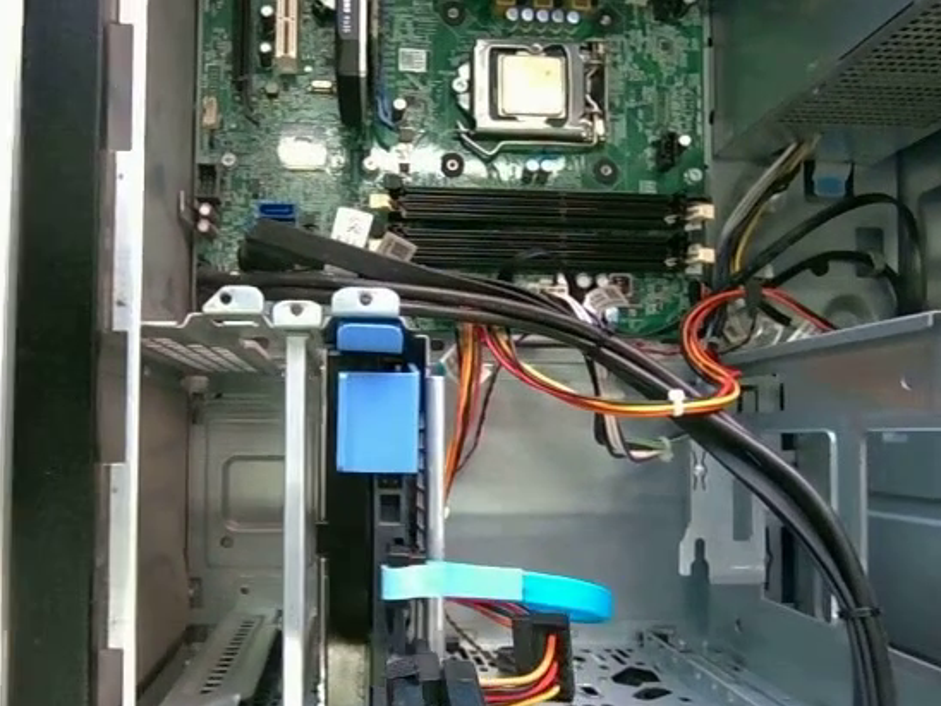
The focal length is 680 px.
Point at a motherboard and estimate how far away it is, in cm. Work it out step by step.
Location: (488, 136)
Edges: (196, 166), (704, 166)
Span in pixels = 704 − 196 = 508 px
True span ≈ 24.2 cm
Distance = focal length × true span / span in pixels = 680 × 24.2 / 508 = 32.4 cm
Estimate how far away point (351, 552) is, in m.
0.18
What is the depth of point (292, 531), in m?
0.18
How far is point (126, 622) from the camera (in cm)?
16.1
